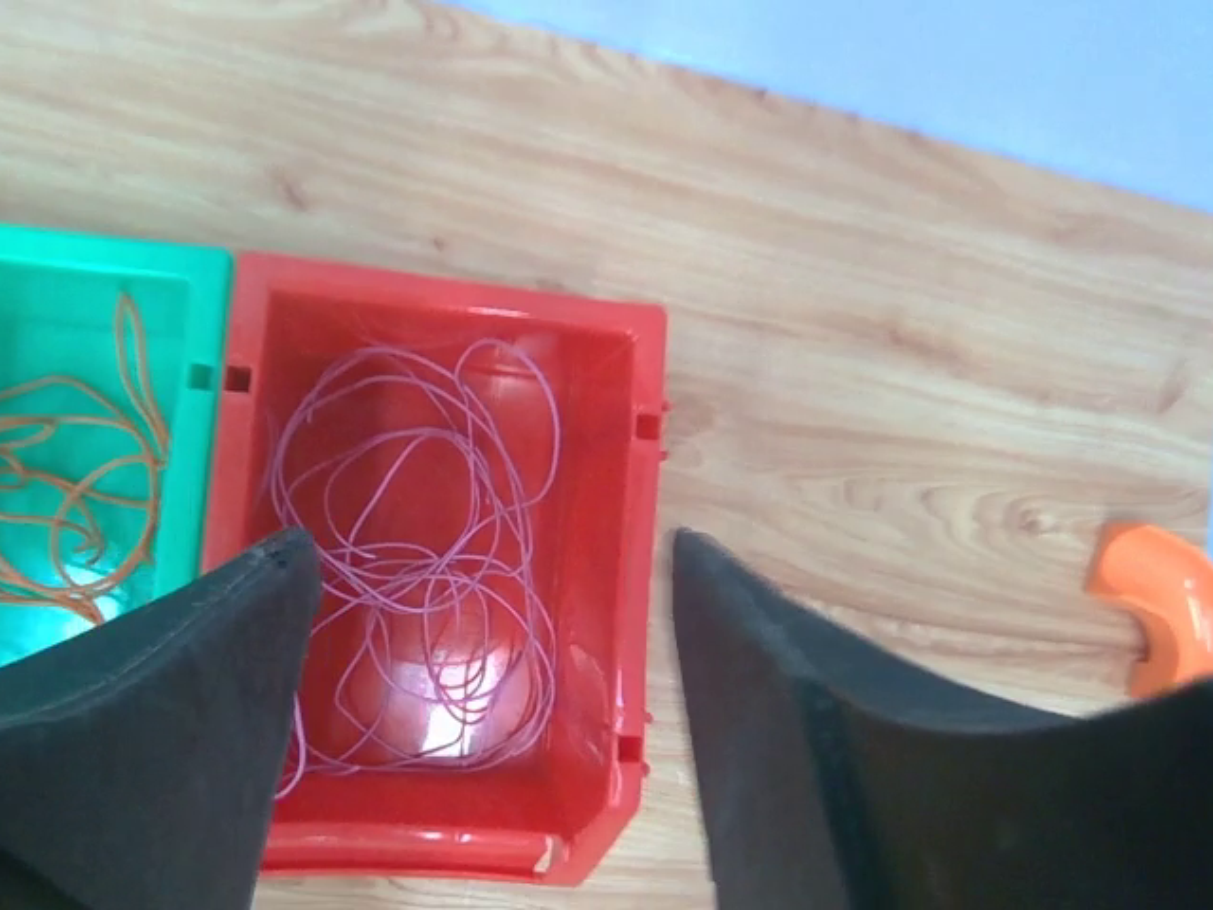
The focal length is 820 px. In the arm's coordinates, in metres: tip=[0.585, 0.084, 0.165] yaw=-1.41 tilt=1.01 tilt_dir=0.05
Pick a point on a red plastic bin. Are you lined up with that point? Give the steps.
Red plastic bin: pixel (516, 823)
Where the gripper would land if it went straight down: (436, 551)
Offset right in the picture: about 0.023 m
Offset up in the picture: about -0.084 m
Picture right, in the arm's axes = (cos(yaw), sin(yaw)) = (cos(-1.41), sin(-1.41)) = (0.160, -0.987)
Picture up, in the arm's axes = (-sin(yaw), cos(yaw)) = (0.987, 0.160)
Move = offset right * picture right + offset up * picture up = 0.023 * (0.160, -0.987) + (-0.084) * (0.987, 0.160) = (-0.079, -0.036) m
Goal = tip + move = (0.585, 0.084) + (-0.079, -0.036) = (0.506, 0.048) m
Length of the move = sqrt((-0.079)^2 + (-0.036)^2) = 0.087 m
Lined up (within 0.02 m)? 0.087 >= 0.02, so no
